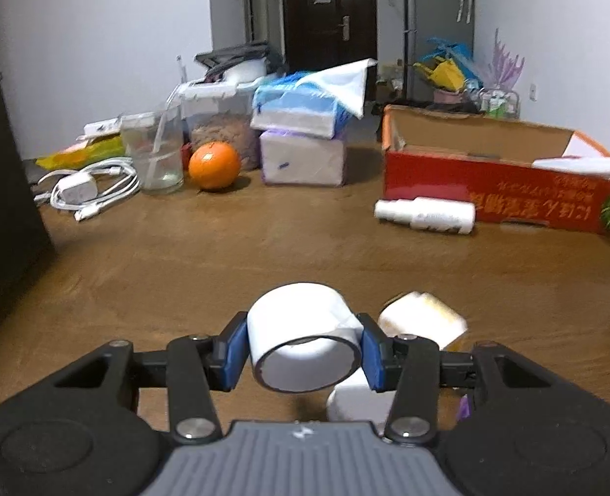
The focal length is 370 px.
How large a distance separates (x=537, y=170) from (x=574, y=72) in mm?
1332

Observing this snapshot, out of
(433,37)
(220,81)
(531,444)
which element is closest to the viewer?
(531,444)

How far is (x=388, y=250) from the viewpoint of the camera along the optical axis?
0.324m

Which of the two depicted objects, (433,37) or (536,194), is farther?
(433,37)

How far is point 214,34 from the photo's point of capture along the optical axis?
2.322 meters

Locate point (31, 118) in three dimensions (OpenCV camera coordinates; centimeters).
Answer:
(-275.5, -125.8, 276.2)

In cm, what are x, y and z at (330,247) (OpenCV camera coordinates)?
(2.3, -0.1, 33.2)

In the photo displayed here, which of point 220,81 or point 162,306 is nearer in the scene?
point 162,306

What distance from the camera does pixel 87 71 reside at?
8.066 feet

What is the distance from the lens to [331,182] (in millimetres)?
440

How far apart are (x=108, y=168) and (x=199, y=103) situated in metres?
0.194

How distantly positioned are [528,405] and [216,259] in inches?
11.46

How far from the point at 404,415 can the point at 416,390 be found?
0.035 ft

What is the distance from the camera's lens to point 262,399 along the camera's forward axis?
201 mm

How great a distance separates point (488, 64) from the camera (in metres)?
2.123

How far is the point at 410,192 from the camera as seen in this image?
1.173 ft

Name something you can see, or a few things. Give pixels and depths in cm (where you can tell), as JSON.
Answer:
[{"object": "white roll", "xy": [301, 321], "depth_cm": 12.4}, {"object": "charger", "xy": [79, 188], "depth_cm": 42.2}, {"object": "glass", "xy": [157, 153]}, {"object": "brown table", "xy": [207, 257], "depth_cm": 32.5}, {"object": "small white-and-yellow box", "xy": [421, 321], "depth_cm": 19.2}, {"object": "small white bottle", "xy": [355, 399], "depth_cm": 17.9}]

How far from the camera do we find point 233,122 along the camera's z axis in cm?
46.0
